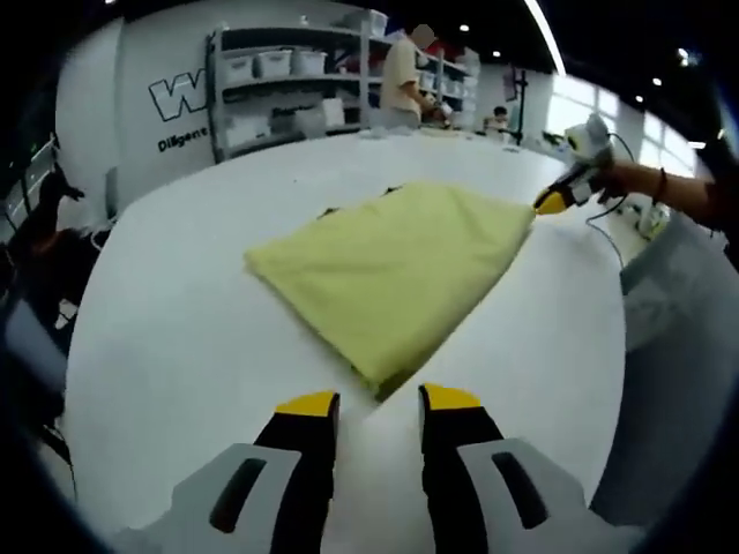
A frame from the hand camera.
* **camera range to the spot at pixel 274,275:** 0.213 m
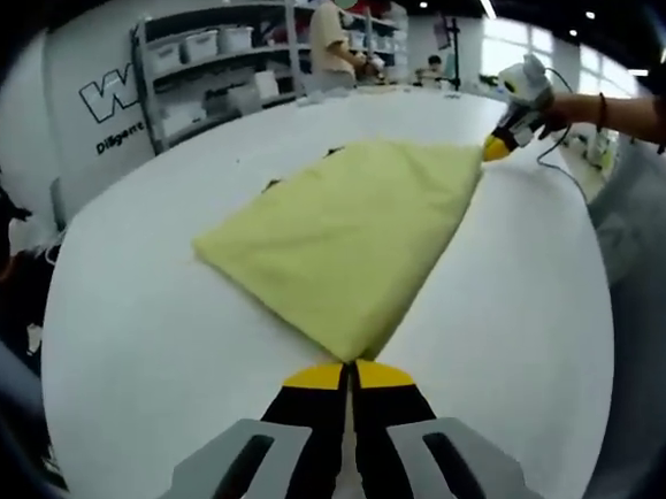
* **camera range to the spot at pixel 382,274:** 0.167 m
